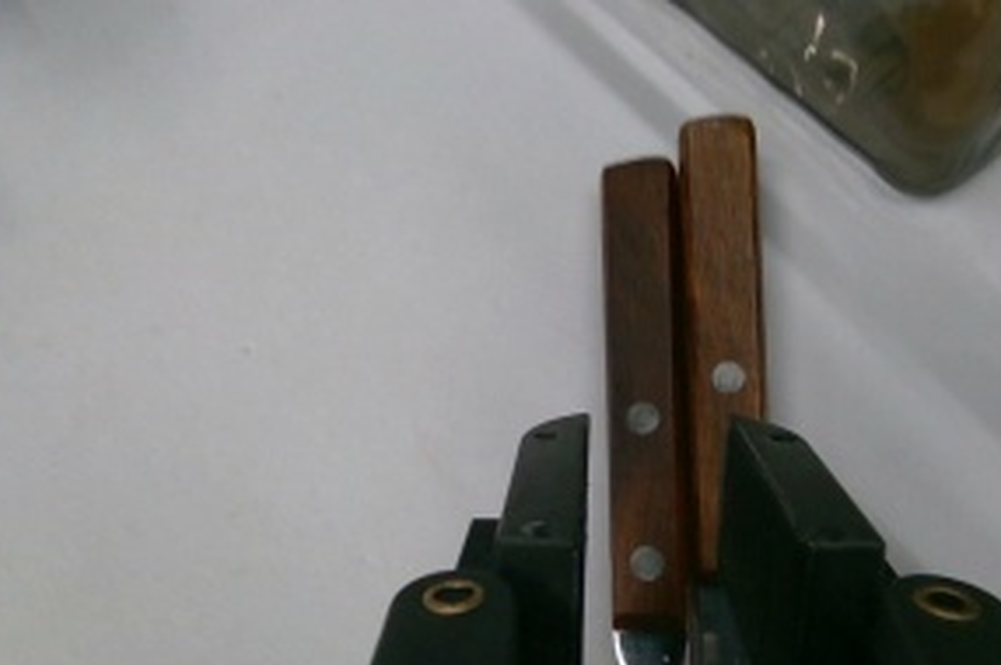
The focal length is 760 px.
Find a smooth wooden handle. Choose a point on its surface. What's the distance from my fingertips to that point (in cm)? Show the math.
Where the fingertips would meet: at (640, 464), depth ≈ 11.2 cm
Smooth wooden handle: at (638, 197), depth ≈ 15.6 cm
Ahead = object depth - fingertip depth = 15.6 - 11.2 = 4.4 cm
Right of the fingertips ≈ 0.3 cm
Down from the fingertips ≈ -5.2 cm
Total distance = √(ahead² + right² + down²) = √(4.4² + 0.3² + (-5.2)²) = 6.8 cm
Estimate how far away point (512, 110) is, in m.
0.18
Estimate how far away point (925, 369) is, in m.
0.15
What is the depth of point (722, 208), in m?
0.15
